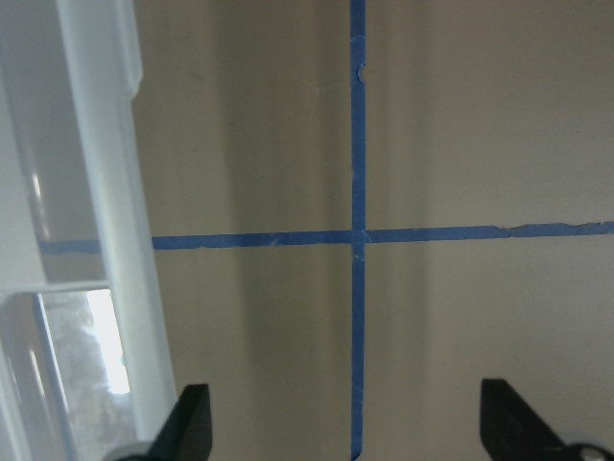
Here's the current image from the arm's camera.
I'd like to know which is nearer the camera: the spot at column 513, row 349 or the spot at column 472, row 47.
The spot at column 472, row 47.
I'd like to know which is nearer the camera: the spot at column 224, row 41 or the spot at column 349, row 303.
The spot at column 224, row 41.
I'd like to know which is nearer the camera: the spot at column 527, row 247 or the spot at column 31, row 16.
The spot at column 31, row 16.
